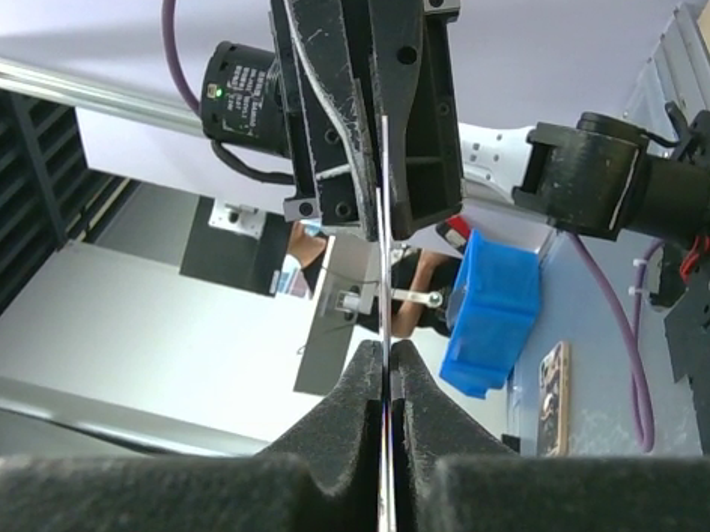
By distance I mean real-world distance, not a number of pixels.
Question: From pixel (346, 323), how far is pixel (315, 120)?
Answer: about 45.5in

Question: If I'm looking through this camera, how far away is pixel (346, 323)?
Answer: about 54.5in

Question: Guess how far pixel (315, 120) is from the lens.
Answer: about 9.6in

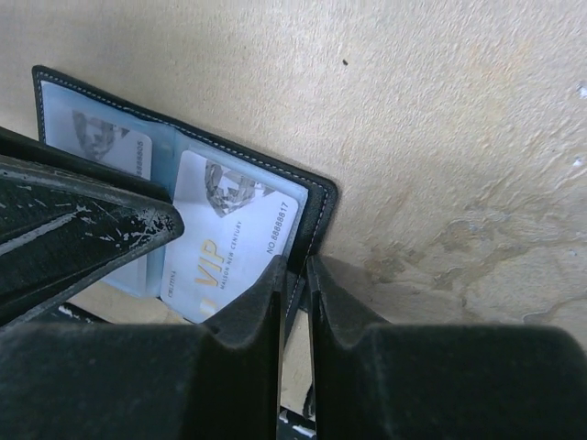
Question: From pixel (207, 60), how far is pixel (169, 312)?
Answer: about 5.4in

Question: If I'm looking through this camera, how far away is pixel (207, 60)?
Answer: about 5.5in

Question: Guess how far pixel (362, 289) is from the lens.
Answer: about 5.9in

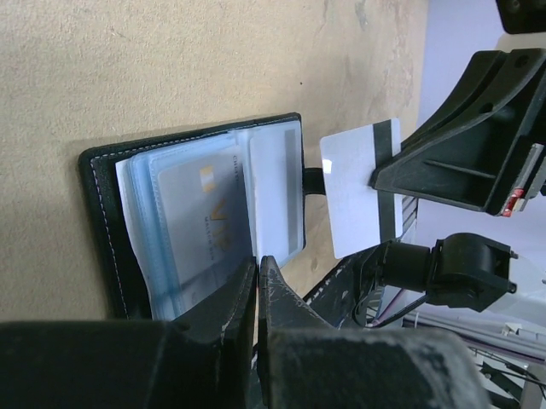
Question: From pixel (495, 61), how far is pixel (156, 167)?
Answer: about 8.7in

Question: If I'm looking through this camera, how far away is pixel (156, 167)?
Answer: about 4.9in

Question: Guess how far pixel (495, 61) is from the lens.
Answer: about 8.4in

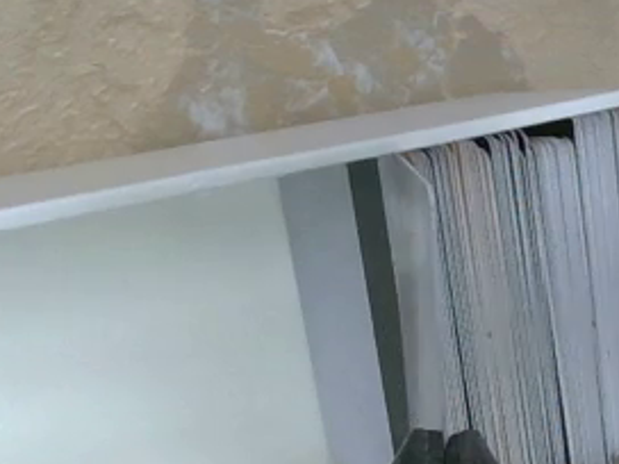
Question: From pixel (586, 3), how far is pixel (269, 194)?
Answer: about 4.2in

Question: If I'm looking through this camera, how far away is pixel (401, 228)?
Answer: about 7.3in

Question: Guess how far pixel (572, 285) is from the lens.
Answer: about 7.8in

